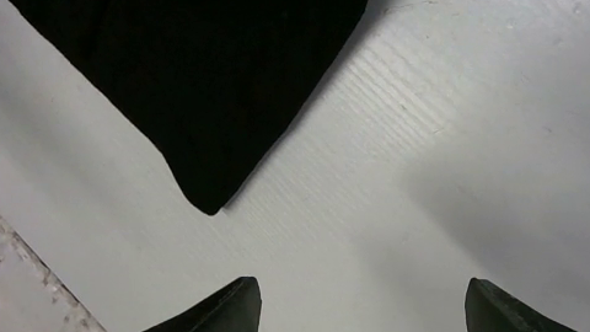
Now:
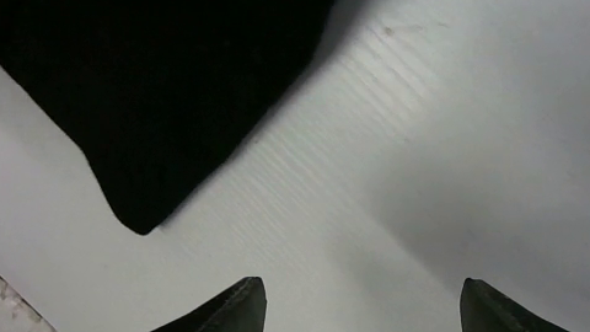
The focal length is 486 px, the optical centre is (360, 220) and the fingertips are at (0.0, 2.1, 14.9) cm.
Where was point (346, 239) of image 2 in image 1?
[377, 226]
